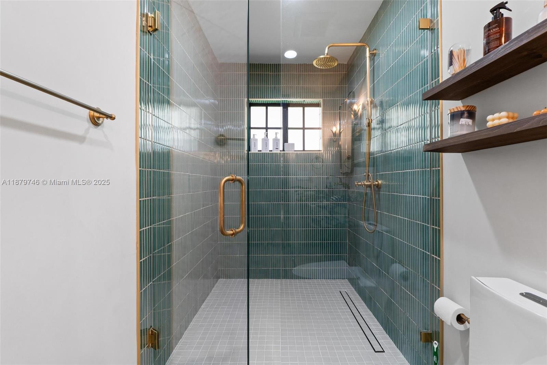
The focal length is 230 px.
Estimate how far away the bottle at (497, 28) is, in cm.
71.6
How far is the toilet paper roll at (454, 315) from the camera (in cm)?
93.5
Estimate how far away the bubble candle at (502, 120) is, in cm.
73.4
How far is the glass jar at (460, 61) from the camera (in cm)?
84.8
